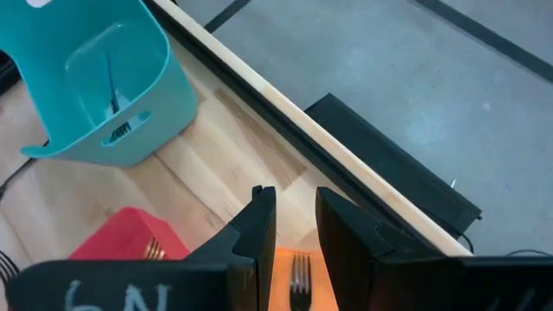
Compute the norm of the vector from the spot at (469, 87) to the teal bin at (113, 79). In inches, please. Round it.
53
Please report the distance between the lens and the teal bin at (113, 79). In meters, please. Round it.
0.44
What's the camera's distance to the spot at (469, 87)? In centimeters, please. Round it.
121
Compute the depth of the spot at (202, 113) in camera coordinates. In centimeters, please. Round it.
40
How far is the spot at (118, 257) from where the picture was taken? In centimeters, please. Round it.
35
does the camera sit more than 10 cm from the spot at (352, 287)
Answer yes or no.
no
